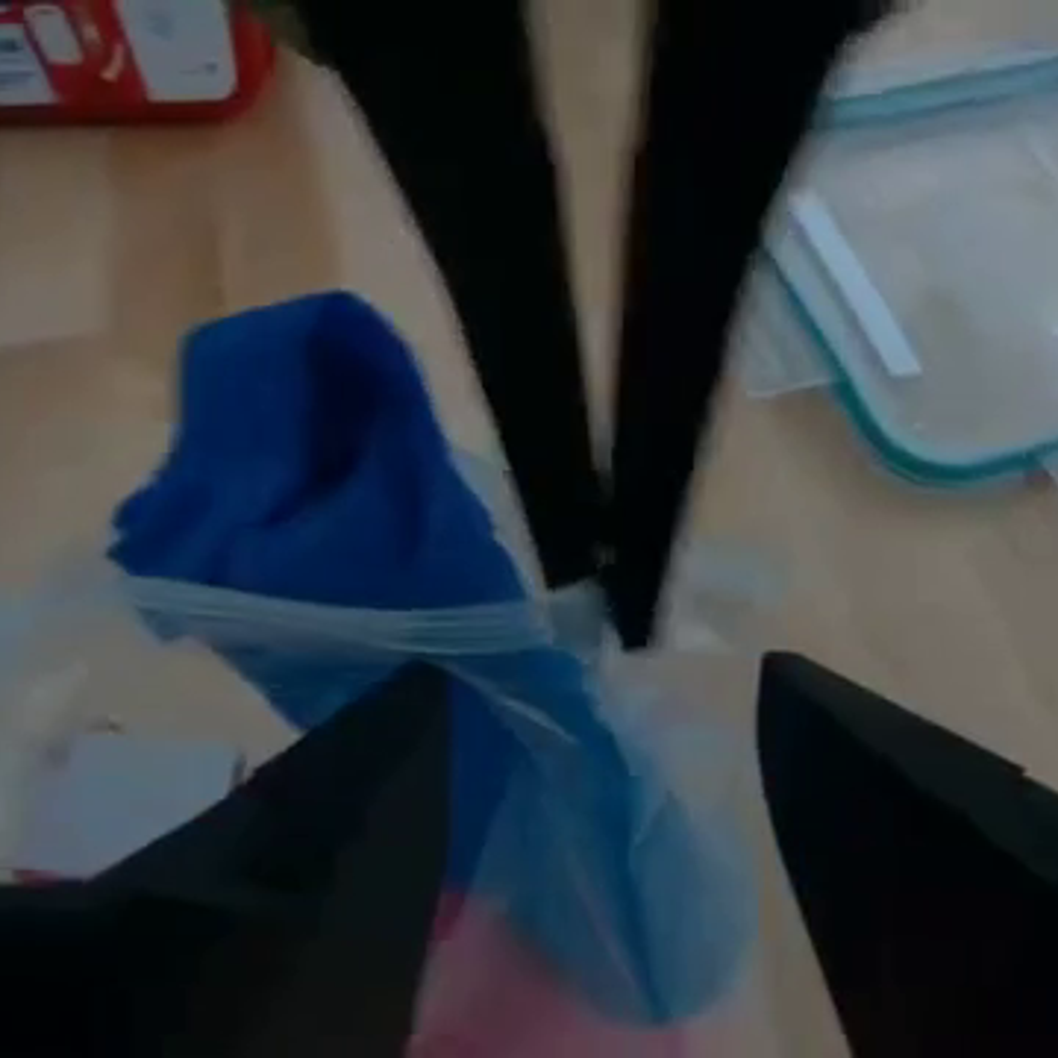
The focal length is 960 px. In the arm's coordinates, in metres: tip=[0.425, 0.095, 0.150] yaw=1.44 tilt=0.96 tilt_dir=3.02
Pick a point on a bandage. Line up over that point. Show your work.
Bandage: at (351, 515)
Where the gripper would land: (570, 953)
Offset right in the picture: about -0.033 m
Offset up in the picture: about 0.028 m
Picture right, in the arm's axes = (cos(yaw), sin(yaw)) = (cos(1.44), sin(1.44)) = (0.130, 0.991)
Picture up, in the arm's axes = (-sin(yaw), cos(yaw)) = (-0.991, 0.130)
Move = offset right * picture right + offset up * picture up = -0.033 * (0.130, 0.991) + 0.028 * (-0.991, 0.130) = (-0.032, -0.029) m
Goal = tip + move = (0.425, 0.095) + (-0.032, -0.029) = (0.393, 0.066) m
Length of the move = sqrt((-0.032)^2 + (-0.029)^2) = 0.043 m
Lined up before moving (within 0.02 m)? 0.043 >= 0.02, so no
